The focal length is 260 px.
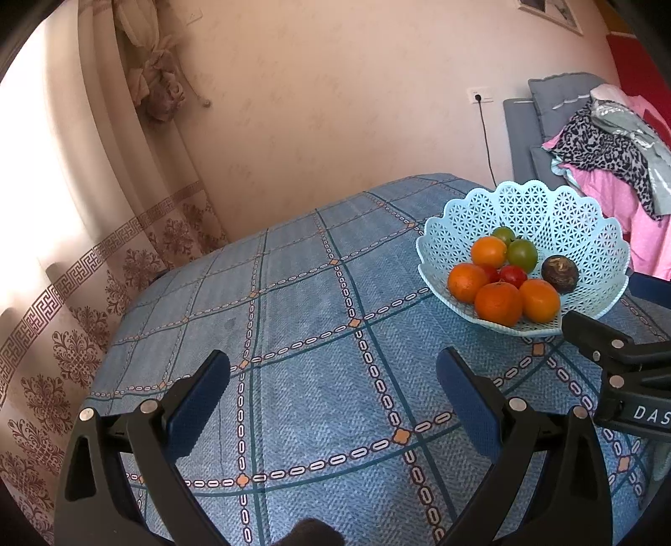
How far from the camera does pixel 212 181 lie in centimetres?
108.7

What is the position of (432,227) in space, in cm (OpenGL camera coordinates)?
(10.8, 5.4, -26.1)

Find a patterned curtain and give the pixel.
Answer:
(84, 260)

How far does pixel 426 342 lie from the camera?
209mm

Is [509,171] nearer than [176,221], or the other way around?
[176,221]

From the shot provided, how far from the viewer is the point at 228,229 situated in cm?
122.0

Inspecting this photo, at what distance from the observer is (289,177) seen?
3.741 ft

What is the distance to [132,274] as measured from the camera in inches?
23.04

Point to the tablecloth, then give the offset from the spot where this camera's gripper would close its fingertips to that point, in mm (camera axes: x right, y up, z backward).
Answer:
(294, 319), offset (-44, -14, -164)

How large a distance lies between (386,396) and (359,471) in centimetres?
6.4

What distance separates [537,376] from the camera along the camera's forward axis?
13.7 centimetres

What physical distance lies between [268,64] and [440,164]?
0.993 meters

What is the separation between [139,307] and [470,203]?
0.645 meters

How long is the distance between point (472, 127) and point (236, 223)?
4.480 feet

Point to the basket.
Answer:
(557, 218)

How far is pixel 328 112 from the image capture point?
3.305 feet

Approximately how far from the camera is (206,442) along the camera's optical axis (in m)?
0.182

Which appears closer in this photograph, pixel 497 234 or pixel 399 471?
pixel 399 471

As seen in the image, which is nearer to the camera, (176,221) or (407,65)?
(176,221)

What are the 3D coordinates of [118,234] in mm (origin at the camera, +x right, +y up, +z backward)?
(-598, 121, -527)
